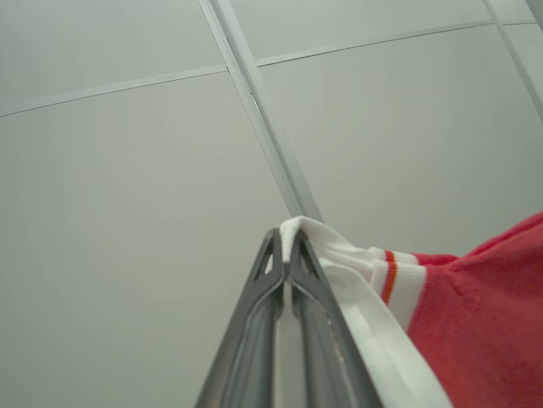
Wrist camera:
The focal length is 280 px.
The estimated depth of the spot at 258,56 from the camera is 69.6 centimetres.
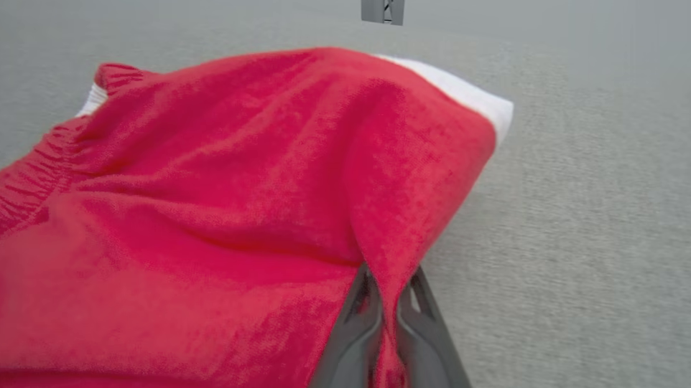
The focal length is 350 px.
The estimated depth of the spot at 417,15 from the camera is 58.3 centimetres.
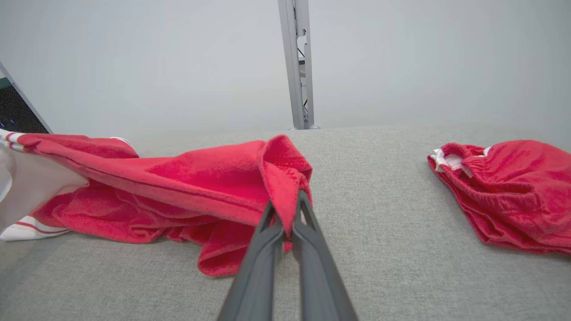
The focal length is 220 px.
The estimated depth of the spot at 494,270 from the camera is 16.1 centimetres.
